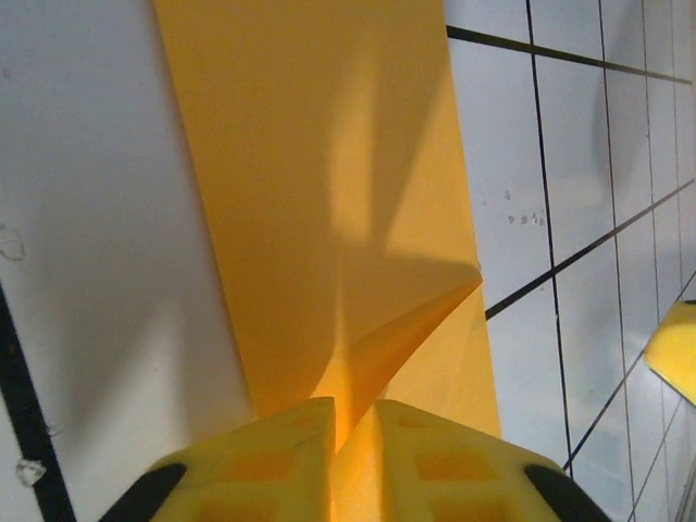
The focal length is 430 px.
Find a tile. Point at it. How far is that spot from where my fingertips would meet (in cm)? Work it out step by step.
Where the fingertips would meet: pixel (352, 420), depth ≈ 9.4 cm
Tile: pixel (498, 127), depth ≈ 16.5 cm
Forward = object depth − fingertip depth = 16.5 − 9.4 = 7.1 cm
Right of the fingertips ≈ 5.7 cm
Down from the fingertips ≈ -8.6 cm
Straight-line distance = √(forward² + right² + down²) = √(7.1² + 5.7² + (-8.6)²) = 12.5 cm
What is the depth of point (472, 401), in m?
0.152
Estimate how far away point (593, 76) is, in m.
0.238
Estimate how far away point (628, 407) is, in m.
0.291
